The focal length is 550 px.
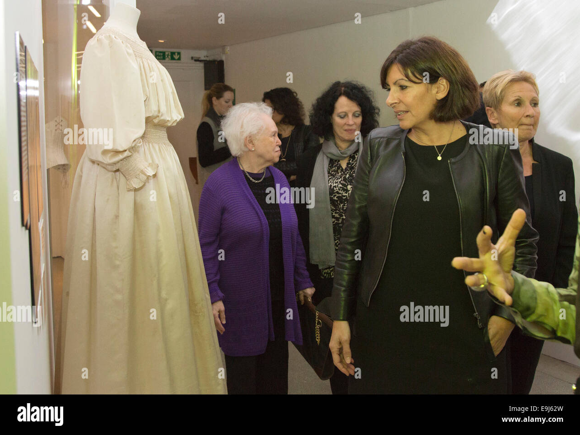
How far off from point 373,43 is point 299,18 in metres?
0.89

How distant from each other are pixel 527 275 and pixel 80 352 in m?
1.46

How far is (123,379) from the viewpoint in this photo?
1.87m

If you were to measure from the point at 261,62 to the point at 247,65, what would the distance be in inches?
12.2

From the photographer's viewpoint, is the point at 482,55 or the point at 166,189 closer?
the point at 166,189

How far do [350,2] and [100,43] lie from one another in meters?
3.70

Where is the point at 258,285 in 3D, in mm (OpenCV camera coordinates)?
(-135, 286, 2320)

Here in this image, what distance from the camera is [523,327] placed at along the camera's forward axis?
1.07m

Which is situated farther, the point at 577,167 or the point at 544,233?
the point at 577,167

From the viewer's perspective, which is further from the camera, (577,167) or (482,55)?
(482,55)

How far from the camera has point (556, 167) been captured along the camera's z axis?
2240mm

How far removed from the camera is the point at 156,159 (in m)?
2.01

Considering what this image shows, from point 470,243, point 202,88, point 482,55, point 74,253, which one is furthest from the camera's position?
point 202,88

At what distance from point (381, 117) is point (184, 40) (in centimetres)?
318

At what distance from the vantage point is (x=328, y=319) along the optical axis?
2.12 meters

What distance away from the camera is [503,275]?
1.04 meters

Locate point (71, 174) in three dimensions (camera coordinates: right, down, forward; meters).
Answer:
(-1.07, -0.21, 2.67)

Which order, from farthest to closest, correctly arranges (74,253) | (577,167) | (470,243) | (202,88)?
1. (202,88)
2. (577,167)
3. (74,253)
4. (470,243)

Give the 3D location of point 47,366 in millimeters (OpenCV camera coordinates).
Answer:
(-734, 450, 1656)

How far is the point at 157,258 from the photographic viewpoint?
76.0 inches

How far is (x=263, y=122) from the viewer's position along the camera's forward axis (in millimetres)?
2492

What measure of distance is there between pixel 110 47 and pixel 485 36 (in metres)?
3.40
